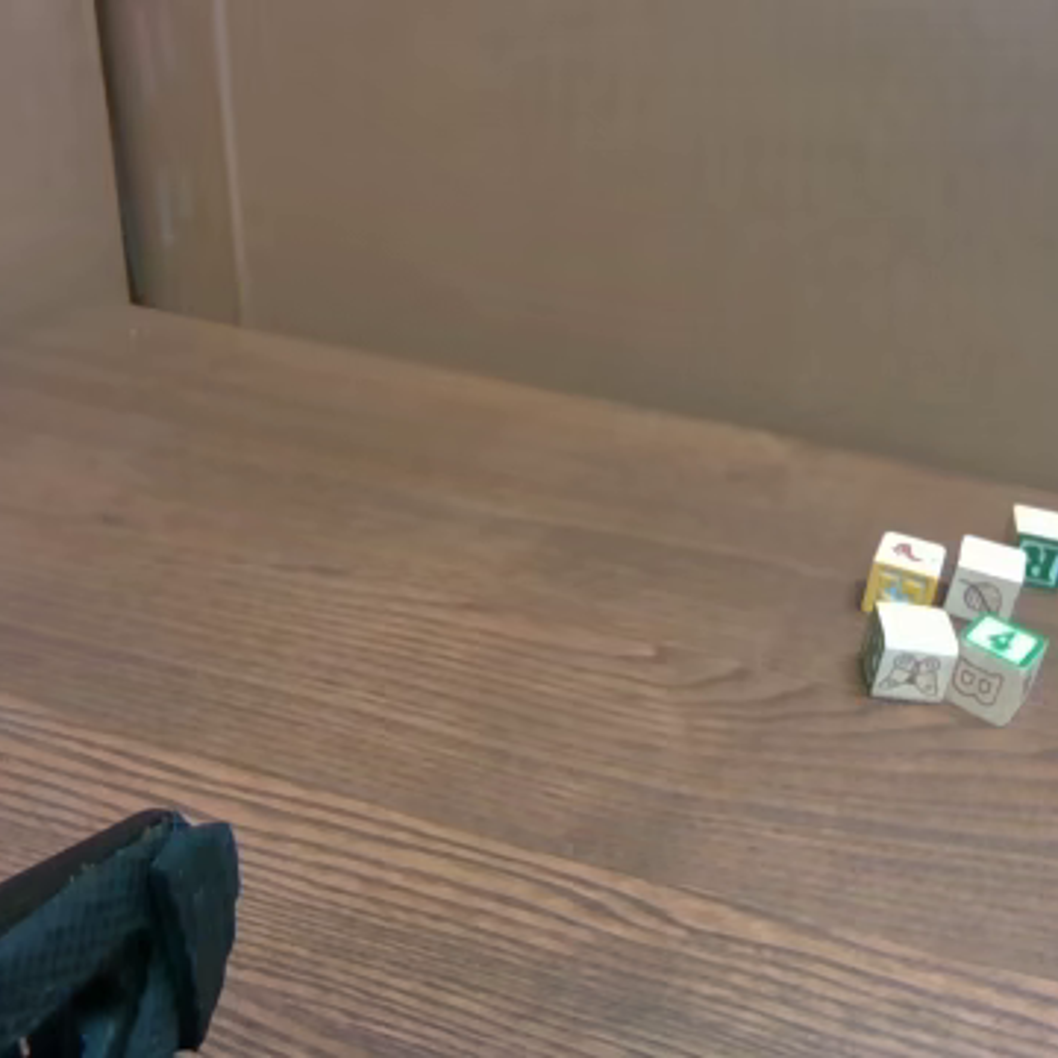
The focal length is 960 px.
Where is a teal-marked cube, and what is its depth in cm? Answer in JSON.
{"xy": [1041, 527], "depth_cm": 48.8}
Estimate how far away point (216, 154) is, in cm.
69.9
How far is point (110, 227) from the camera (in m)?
0.728
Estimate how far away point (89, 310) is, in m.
0.676
